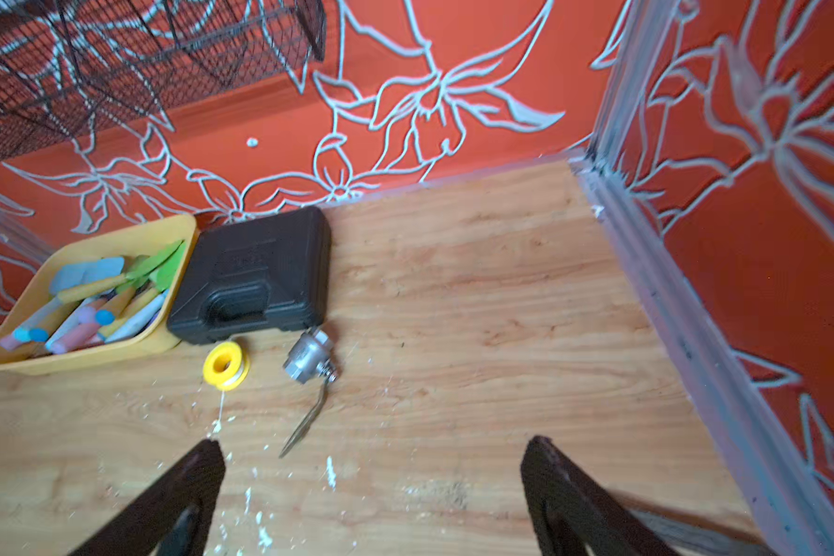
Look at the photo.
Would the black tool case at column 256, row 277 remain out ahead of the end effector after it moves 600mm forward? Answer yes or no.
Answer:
No.
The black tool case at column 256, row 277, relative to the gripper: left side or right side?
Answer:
Left.
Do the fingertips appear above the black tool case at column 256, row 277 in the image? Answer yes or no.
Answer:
No.
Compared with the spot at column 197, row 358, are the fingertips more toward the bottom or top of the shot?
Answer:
Bottom.
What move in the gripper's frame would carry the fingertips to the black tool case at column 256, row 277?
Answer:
Left: 175mm, then down: 121mm, then forward: 349mm.
